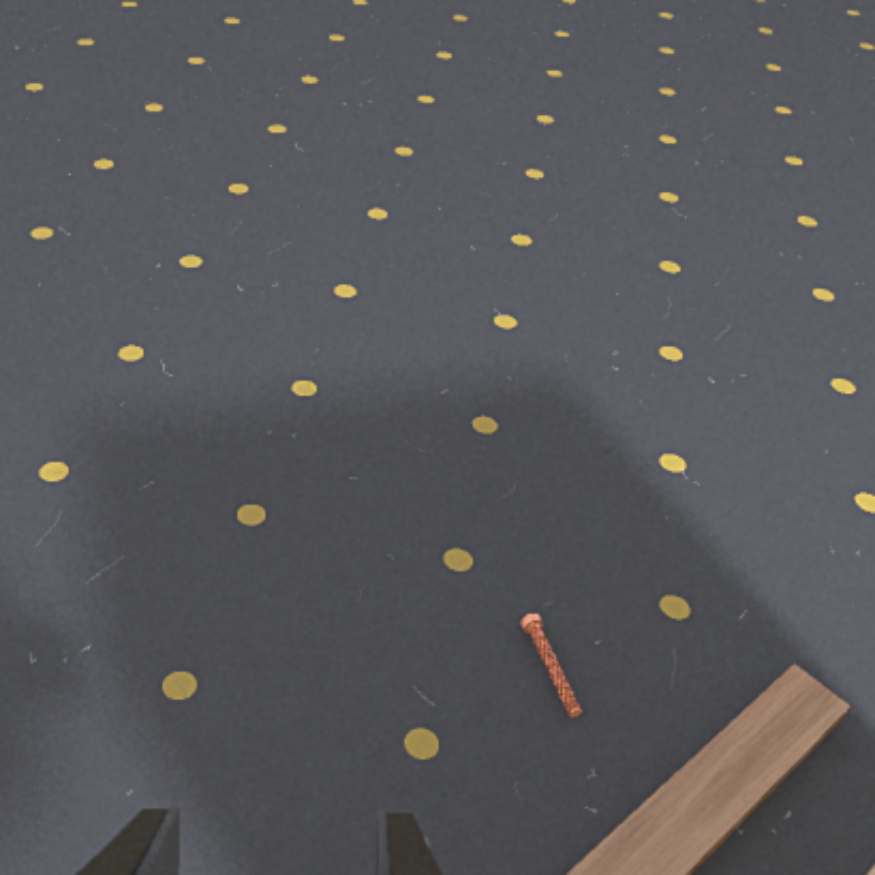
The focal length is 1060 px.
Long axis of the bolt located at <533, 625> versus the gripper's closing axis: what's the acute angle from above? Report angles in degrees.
74 deg
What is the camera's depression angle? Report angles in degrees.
41 deg
